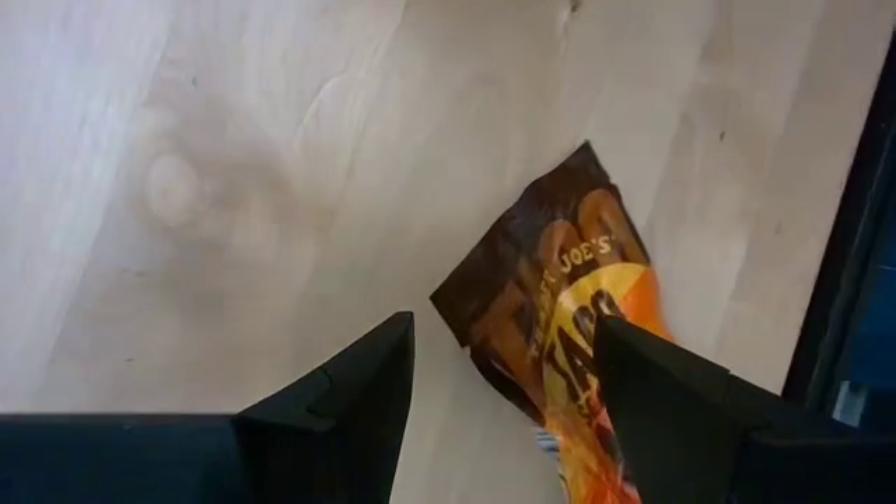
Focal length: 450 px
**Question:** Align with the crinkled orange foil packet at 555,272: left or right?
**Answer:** Right.

